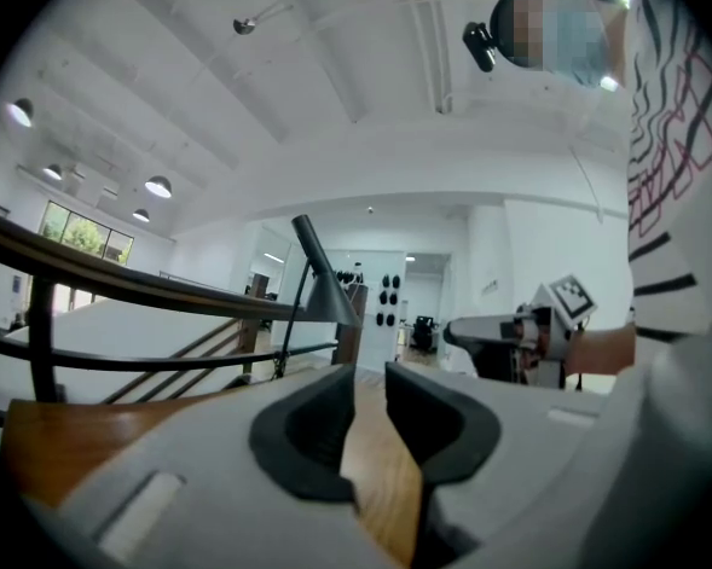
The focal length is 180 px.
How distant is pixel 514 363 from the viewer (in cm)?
17.0

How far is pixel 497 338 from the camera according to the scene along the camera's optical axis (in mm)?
166

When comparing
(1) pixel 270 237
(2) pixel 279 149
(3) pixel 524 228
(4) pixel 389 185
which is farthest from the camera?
(1) pixel 270 237

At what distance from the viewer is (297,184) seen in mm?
2395

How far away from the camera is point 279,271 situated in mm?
4267

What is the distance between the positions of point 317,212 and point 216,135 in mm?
2962

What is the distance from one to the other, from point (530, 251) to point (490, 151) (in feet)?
4.151

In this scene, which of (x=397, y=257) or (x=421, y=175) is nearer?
(x=421, y=175)

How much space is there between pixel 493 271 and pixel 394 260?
7.594ft

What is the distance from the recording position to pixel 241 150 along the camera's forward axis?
9.707 feet

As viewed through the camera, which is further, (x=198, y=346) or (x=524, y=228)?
(x=198, y=346)

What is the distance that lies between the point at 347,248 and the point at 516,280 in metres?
3.444

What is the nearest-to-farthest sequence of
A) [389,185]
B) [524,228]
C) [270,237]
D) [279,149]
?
1. [524,228]
2. [389,185]
3. [279,149]
4. [270,237]

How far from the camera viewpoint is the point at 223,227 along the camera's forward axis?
3346 mm

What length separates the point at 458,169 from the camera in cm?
158.1

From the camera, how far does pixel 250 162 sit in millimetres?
3222

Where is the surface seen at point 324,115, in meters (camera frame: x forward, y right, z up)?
(2.243, -0.534, 2.701)

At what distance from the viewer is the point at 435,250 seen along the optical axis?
11.800 feet

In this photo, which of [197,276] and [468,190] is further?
[197,276]

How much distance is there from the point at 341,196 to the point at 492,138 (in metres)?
2.032

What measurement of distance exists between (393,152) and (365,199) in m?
0.740

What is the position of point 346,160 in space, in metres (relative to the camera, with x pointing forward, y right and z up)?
(2.167, -0.143, 1.686)

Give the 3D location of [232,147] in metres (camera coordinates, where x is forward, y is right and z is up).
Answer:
(2.863, -2.639, 2.832)
